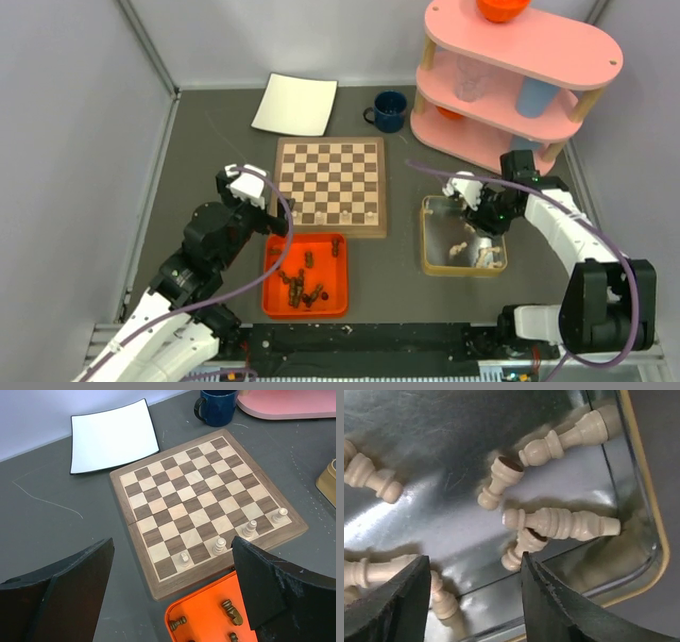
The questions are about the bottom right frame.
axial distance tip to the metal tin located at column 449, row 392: 0.070 metres
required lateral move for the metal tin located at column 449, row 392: left
